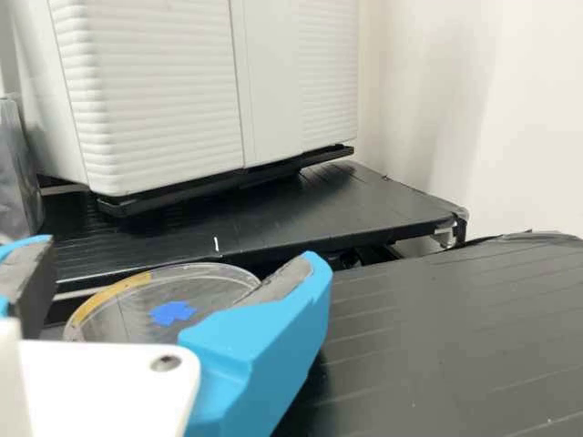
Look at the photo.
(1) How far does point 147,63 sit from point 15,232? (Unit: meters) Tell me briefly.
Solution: About 0.167 meters apart.
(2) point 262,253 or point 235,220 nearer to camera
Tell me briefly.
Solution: The closer one is point 262,253.
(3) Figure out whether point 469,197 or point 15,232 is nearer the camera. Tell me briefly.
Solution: Point 15,232 is closer to the camera.
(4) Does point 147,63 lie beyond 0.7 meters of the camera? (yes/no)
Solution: no
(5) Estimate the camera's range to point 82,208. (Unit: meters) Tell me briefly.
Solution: Maybe 0.413 meters.
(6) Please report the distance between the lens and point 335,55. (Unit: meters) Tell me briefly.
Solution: Close to 0.445 meters.
